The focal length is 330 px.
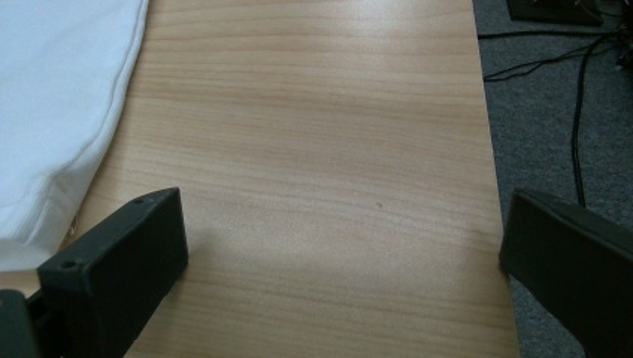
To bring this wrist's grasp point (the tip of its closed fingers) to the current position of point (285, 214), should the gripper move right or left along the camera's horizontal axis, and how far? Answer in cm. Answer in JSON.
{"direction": "left", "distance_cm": 1.9}

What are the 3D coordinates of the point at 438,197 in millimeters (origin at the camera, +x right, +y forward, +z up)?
(42, 112, -7)

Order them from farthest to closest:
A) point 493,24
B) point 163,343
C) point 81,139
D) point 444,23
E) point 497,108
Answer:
point 493,24 > point 497,108 > point 444,23 > point 81,139 > point 163,343

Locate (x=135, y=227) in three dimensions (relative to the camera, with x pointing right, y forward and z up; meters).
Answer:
(-0.037, 0.066, -0.010)

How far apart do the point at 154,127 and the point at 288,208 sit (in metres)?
0.062

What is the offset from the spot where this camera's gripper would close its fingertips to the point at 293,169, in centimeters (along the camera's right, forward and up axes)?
(-1.7, 0.4, 1.0)

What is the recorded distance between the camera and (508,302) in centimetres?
9.7

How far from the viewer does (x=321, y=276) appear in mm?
101

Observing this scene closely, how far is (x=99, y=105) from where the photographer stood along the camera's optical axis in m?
0.122

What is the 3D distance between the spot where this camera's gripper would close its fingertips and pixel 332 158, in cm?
1.5

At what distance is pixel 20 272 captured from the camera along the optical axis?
0.333ft

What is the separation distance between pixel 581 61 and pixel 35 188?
1648 millimetres

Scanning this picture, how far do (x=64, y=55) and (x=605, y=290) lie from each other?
0.188 m

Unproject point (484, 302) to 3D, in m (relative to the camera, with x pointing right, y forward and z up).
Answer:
(0.051, 0.097, -0.037)

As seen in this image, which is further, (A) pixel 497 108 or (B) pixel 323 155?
(A) pixel 497 108

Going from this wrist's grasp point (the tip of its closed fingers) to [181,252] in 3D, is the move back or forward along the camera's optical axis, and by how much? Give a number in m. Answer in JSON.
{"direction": "back", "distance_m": 0.024}

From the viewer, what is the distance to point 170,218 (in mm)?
79

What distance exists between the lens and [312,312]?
0.316 feet

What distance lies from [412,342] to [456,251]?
0.031 m

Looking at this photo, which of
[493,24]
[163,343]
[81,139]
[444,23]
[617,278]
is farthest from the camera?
[493,24]

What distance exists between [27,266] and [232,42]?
4.36 inches

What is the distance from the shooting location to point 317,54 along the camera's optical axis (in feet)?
0.462

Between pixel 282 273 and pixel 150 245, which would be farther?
pixel 282 273

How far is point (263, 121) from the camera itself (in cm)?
12.5

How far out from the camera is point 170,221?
0.079 meters

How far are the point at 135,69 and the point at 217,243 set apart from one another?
0.285 ft

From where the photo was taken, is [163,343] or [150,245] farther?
[163,343]
